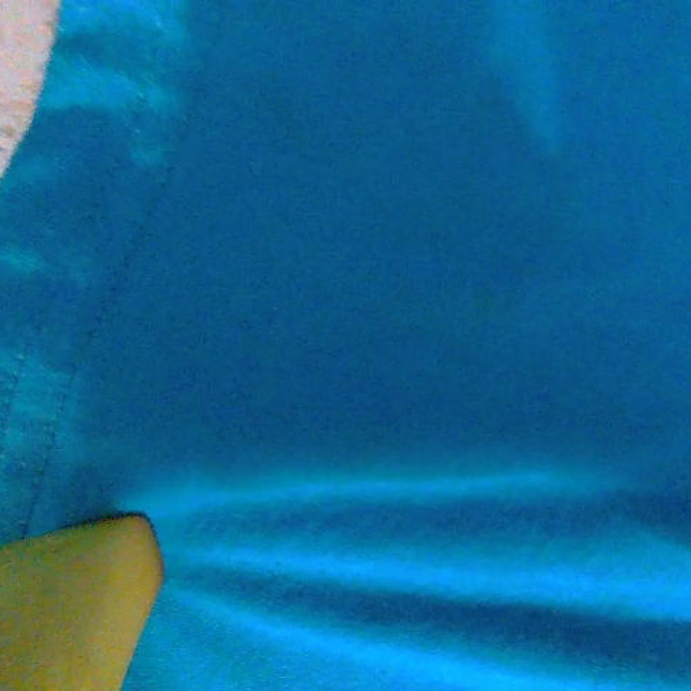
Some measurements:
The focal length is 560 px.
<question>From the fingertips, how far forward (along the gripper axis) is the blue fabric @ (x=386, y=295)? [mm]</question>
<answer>15 mm</answer>
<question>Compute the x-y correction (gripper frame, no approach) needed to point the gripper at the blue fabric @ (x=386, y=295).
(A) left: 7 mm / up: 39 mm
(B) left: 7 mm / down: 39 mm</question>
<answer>A</answer>
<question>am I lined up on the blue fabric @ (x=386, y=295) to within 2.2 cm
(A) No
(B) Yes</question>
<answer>A</answer>
